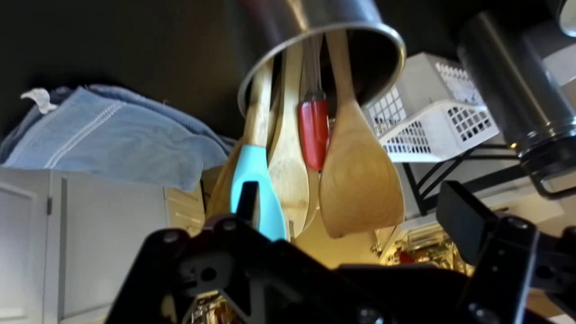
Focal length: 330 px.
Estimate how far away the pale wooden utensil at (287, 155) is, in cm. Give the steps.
Actual size ≈ 17.2 cm
Endpoints: (283, 59), (291, 235)
Size in the image = √((291 − 283)² + (235 − 59)²) = 176 px
Distance = focal length × actual size ÷ size in the image = 330 × 17.2 ÷ 176 = 32.2 cm
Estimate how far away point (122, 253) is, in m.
1.831
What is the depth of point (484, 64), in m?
0.476
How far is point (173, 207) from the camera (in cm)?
195.4
